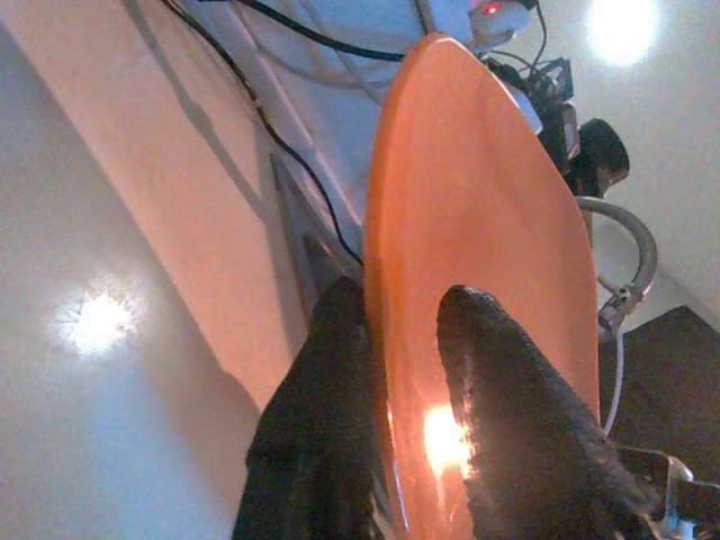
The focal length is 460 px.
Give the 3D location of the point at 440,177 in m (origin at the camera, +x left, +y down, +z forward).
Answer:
(-0.025, -0.031, 0.151)

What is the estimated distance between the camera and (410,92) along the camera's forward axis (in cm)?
10.8

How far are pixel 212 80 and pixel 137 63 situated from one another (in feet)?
0.39

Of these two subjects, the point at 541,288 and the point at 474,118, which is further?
the point at 541,288

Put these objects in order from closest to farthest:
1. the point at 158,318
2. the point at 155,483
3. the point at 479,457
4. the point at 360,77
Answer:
1. the point at 479,457
2. the point at 155,483
3. the point at 158,318
4. the point at 360,77

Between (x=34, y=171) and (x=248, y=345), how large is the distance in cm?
9.6

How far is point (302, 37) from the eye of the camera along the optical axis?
427 mm

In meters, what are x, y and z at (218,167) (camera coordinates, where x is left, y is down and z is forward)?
(0.084, -0.060, 0.264)

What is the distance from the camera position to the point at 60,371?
0.315ft

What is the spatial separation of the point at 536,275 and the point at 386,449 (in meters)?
0.16

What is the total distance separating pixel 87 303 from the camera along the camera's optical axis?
0.370 ft

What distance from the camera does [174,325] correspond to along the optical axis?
14.3 centimetres

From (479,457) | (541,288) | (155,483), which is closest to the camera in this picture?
(479,457)

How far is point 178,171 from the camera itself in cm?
20.4

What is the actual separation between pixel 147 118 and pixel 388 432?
0.581ft

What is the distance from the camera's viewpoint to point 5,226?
10.1 cm

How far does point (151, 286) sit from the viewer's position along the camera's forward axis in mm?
142

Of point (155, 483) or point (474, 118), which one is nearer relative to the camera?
point (155, 483)

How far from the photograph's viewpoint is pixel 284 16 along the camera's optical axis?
1.336 ft

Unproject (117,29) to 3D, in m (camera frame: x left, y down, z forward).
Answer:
(0.116, -0.114, 0.214)

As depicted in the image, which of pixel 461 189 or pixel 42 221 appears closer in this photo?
pixel 42 221

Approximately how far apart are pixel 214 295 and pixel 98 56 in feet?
0.35
